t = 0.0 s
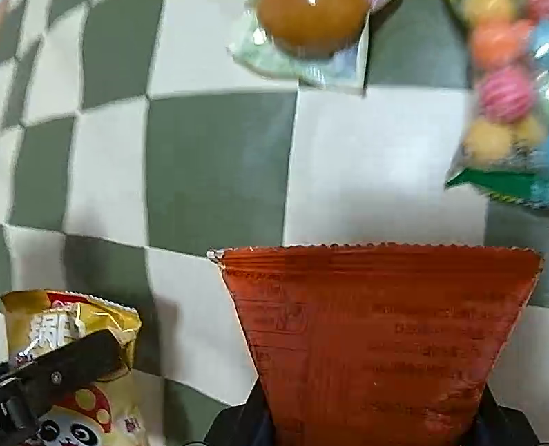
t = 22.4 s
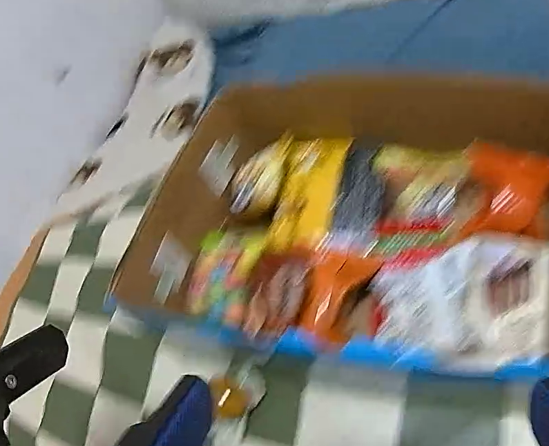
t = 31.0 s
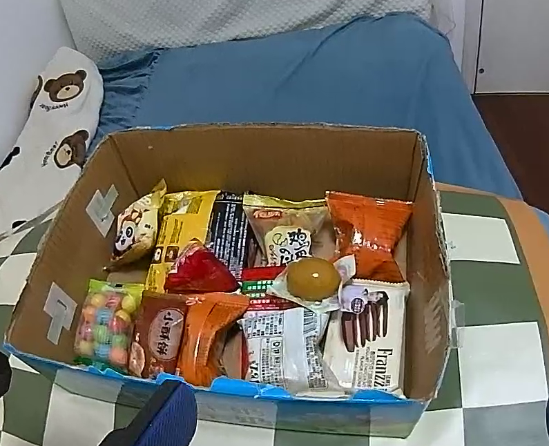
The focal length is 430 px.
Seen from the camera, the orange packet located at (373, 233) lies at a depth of 40 centimetres.
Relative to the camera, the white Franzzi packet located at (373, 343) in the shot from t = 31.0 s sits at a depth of 34 centimetres.
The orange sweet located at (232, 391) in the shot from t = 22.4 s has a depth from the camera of 33 centimetres.
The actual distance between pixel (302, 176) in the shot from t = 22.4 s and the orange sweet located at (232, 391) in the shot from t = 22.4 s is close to 22 centimetres.
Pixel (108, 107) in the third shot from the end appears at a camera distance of 29 centimetres.
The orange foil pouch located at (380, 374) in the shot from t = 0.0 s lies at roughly 8 centimetres from the camera.
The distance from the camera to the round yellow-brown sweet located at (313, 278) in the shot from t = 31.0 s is 37 centimetres.
